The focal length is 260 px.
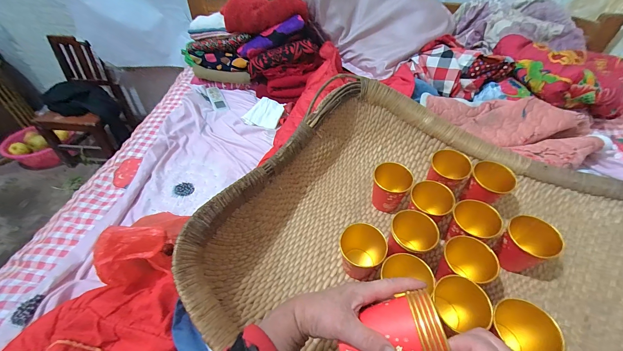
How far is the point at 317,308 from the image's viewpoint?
0.28 metres

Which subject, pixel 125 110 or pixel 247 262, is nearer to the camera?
pixel 247 262

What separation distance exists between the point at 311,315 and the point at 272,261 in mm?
211

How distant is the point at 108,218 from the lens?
61.5 centimetres

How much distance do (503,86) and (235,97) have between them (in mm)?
932

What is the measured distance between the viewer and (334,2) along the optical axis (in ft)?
3.26

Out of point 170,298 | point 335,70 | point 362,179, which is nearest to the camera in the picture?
point 170,298

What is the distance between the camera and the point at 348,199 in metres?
0.56

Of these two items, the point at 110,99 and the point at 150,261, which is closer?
the point at 150,261

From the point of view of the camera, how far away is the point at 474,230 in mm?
471

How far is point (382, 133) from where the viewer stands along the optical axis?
0.62 metres

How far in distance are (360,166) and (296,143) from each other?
0.571 ft

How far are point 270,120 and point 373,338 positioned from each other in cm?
76.7

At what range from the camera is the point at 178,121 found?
2.874 ft

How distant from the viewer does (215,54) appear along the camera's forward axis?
101.1 cm

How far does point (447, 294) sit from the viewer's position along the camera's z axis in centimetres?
37.3

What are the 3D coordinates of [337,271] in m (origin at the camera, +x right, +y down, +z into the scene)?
(0.046, 0.169, 0.464)

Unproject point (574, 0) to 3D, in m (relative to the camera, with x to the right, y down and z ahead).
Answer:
(1.129, -0.749, 1.134)

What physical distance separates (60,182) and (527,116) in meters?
1.91

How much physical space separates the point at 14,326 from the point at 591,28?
1932mm

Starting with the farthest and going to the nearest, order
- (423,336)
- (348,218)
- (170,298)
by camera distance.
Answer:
(348,218), (170,298), (423,336)

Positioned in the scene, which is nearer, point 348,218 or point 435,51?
point 348,218

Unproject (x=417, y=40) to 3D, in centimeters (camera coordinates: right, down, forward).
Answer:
(39.0, -49.8, 97.2)
